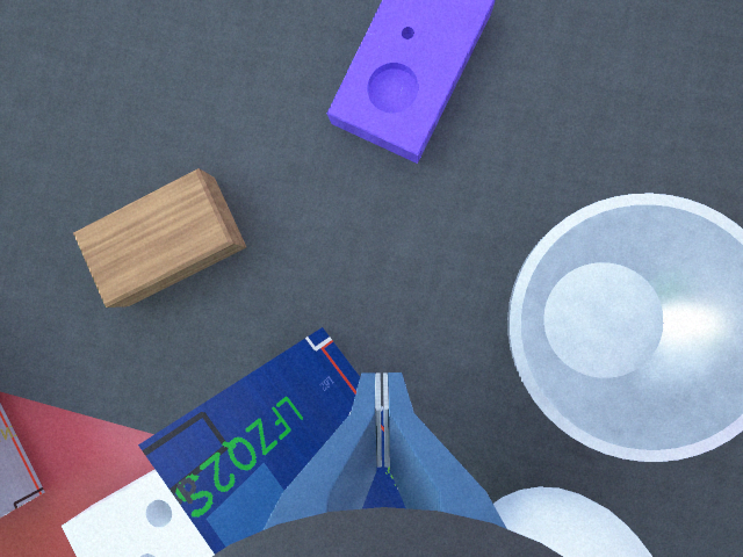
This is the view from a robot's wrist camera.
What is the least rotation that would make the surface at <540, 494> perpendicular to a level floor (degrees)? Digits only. 6
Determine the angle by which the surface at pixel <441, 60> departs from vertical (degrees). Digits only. 90
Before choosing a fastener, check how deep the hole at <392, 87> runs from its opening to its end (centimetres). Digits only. 0.5
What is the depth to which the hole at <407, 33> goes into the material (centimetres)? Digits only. 0.5
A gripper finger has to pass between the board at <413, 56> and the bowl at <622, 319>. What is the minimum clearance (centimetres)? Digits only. 6.0
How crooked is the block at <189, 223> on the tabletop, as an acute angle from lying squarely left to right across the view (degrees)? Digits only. 26
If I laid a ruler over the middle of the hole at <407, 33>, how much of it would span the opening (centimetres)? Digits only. 0.5
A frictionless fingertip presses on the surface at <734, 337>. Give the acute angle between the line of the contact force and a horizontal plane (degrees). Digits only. 25
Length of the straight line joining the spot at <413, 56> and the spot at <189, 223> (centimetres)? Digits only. 11.5
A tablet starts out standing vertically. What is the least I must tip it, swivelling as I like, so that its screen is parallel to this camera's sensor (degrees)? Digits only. 85
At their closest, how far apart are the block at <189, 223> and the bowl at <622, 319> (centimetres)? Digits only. 11.1
